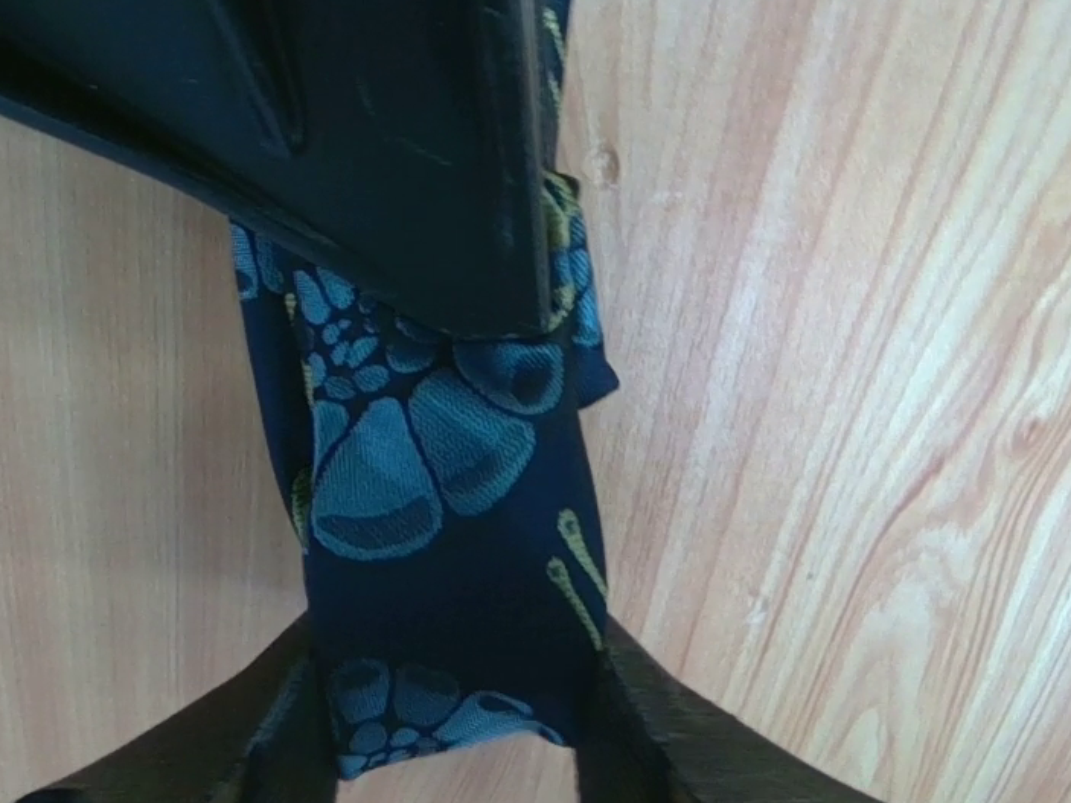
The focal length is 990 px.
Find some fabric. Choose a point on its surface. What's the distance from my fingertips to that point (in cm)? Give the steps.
Where the fingertips would meet: pixel (459, 622), depth ≈ 14.9 cm
Fabric: pixel (427, 450), depth ≈ 11.6 cm
Forward = object depth - fingertip depth = 11.6 - 14.9 = -3.3 cm
Right of the fingertips ≈ -0.4 cm
Down from the fingertips ≈ -2.4 cm
Distance = sqrt(forward^2 + right^2 + down^2) = sqrt((-3.3)^2 + (-0.4)^2 + (-2.4)^2) = 4.1 cm
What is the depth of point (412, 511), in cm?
11.6
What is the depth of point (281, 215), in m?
0.098
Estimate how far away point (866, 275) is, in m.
0.136
